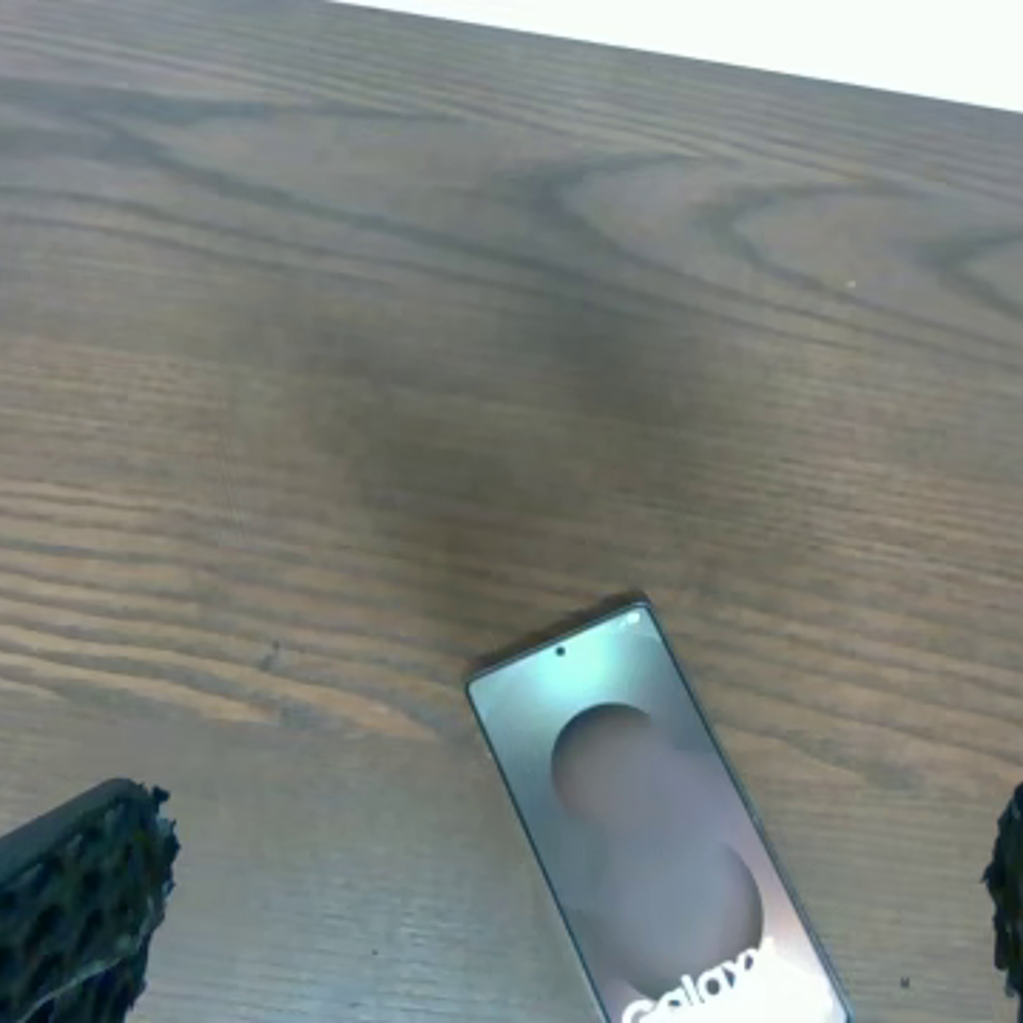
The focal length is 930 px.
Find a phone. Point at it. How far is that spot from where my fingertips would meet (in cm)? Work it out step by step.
Where the fingertips would meet: pixel (581, 838), depth: about 9.5 cm
Phone: pixel (700, 950), depth: about 31.5 cm
Forward = object depth - fingertip depth = 31.5 - 9.5 = 22.0 cm
Right of the fingertips: about 3.9 cm
Down from the fingertips: about 11.7 cm
Distance = sqrt(forward^2 + right^2 + down^2) = sqrt(22.0^2 + 3.9^2 + 11.7^2) = 25.2 cm
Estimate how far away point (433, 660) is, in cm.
34.9
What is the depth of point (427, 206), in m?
0.424
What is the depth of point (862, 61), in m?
0.469
